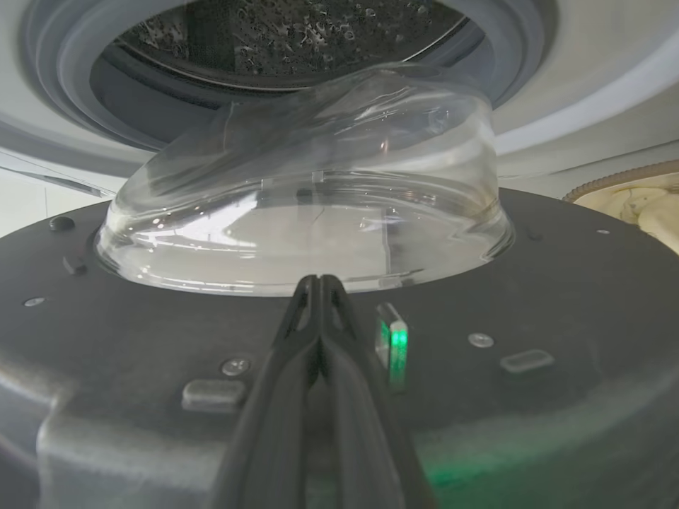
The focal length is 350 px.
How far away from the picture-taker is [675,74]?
21.8cm

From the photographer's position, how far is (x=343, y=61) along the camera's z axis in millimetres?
385

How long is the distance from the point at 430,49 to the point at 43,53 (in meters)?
0.305

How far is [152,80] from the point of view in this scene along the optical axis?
0.933ft

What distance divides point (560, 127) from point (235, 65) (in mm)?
303

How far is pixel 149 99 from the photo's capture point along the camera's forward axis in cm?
28.7

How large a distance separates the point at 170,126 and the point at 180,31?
82 mm

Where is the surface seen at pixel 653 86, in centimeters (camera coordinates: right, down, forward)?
(19.6, -10.5, 23.2)

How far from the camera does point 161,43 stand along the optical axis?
287 mm

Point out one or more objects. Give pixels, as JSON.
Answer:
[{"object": "perforated drum", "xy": [293, 27]}, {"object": "grey gasket", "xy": [67, 85]}, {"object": "glass bowl", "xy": [308, 206]}]

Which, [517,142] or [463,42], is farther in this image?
[517,142]

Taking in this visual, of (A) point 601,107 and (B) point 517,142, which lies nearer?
(A) point 601,107

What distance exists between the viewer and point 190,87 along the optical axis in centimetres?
31.6

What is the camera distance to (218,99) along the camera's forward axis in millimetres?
339

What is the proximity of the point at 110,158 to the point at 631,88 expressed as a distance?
1.365ft

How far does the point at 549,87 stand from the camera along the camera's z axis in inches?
10.01

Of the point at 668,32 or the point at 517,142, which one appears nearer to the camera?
the point at 668,32

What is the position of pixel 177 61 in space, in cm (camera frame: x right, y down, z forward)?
(-14.4, -17.2, 30.4)
